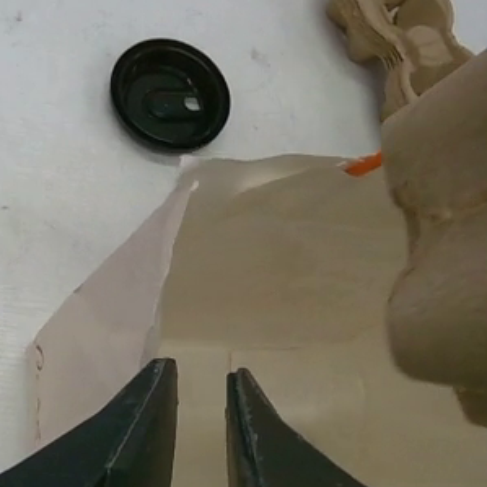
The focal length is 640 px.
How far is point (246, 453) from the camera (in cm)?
9.3
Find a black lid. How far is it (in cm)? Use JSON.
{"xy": [168, 92], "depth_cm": 48.7}
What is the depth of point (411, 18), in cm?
57.9
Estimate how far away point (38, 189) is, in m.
0.43
